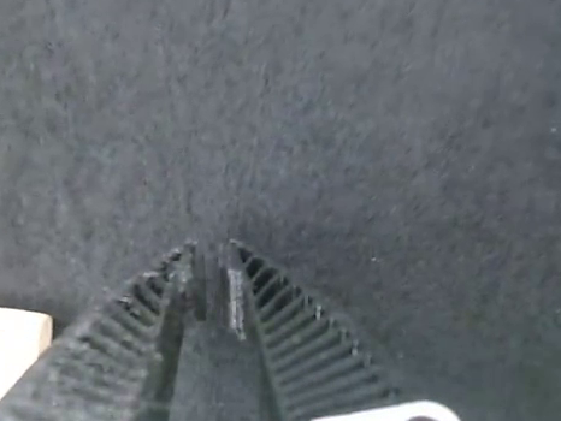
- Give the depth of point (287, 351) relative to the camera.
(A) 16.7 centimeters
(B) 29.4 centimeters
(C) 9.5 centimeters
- (C)
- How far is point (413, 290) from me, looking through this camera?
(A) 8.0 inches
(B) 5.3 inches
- (B)
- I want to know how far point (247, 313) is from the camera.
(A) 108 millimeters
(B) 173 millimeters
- (A)
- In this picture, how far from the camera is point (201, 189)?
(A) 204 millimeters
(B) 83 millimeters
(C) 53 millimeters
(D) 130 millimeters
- (D)
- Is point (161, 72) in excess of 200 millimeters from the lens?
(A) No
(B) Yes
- (A)
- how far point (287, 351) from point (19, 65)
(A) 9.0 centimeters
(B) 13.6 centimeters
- (A)
